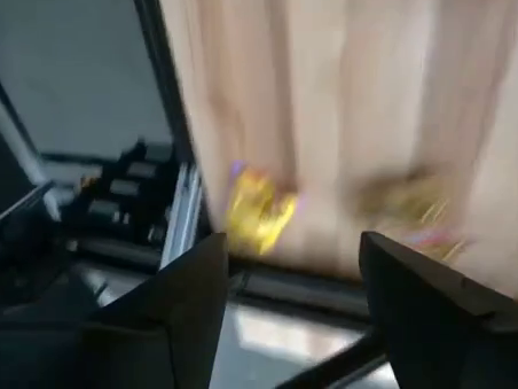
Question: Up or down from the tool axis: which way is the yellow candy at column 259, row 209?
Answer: down

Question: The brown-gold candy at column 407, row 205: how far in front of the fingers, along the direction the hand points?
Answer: around 6.8 inches

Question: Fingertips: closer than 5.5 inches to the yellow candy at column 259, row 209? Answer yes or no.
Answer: no

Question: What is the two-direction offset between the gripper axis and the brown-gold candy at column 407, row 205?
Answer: right 4.0 inches and down 2.5 inches

